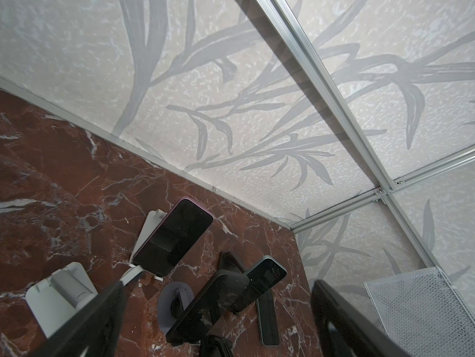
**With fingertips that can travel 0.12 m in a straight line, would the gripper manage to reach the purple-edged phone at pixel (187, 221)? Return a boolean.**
False

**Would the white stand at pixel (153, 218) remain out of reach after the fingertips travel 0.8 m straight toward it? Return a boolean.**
False

